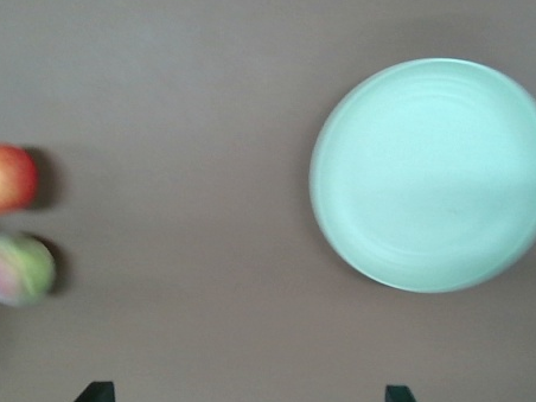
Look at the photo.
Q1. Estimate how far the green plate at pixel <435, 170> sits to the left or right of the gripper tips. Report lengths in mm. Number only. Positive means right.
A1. 163

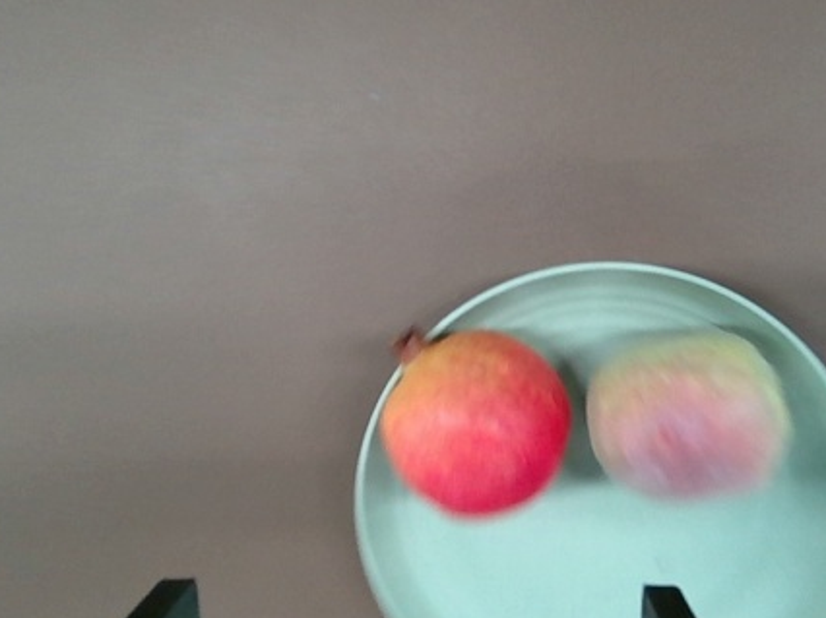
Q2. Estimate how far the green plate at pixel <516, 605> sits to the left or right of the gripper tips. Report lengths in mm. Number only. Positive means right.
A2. 32

